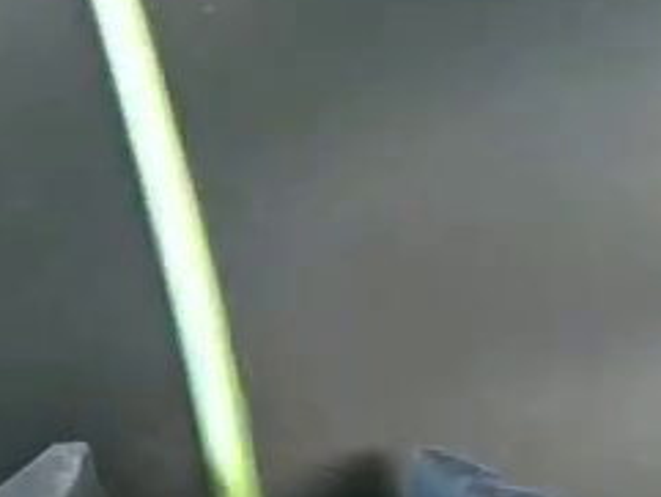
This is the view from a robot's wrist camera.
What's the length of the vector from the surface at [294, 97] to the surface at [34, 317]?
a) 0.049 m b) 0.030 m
a
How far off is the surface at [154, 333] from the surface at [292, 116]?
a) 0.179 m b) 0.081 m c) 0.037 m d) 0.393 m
c
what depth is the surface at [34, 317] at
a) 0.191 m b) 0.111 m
b
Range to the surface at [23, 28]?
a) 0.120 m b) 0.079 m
a
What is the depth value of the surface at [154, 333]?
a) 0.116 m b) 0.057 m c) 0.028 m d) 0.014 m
a
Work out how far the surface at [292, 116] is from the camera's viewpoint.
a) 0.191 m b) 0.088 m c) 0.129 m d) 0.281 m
c
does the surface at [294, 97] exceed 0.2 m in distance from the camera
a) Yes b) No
b
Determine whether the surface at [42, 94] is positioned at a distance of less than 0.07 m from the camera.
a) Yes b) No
b
